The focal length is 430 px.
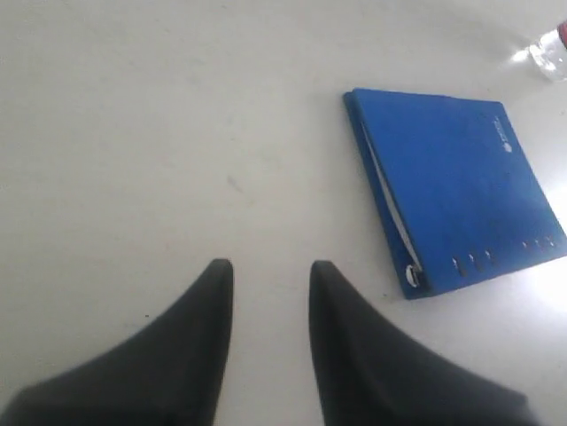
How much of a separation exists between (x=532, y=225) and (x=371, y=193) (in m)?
0.143

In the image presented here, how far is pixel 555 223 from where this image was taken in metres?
0.359

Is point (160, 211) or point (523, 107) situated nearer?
point (160, 211)

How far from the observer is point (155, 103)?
23.4cm

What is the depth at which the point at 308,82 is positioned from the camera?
0.985ft

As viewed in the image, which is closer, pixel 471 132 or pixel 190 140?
pixel 190 140

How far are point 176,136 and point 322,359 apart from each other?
0.162 meters

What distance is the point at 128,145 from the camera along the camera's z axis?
217 mm

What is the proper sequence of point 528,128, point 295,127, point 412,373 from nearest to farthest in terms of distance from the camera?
point 412,373 → point 295,127 → point 528,128

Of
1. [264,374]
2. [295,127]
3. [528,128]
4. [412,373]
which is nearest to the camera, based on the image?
[412,373]

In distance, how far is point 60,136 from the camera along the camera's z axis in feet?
0.667

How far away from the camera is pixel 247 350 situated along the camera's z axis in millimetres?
208

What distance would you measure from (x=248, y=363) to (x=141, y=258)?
0.229 feet

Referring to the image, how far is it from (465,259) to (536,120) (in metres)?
0.246

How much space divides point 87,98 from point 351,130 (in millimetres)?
169

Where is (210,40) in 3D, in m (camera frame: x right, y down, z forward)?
(-0.044, -0.095, 0.271)

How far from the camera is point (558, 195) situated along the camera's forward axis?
0.412 meters

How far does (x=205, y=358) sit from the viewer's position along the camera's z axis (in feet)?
0.250

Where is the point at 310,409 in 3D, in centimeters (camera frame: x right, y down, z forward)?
(1.4, 10.4, 21.3)

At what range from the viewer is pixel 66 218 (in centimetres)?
19.0

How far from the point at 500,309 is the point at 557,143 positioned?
9.29 inches

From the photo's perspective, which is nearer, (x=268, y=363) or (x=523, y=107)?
(x=268, y=363)

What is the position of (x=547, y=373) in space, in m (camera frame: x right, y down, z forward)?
(0.190, 0.128, 0.314)
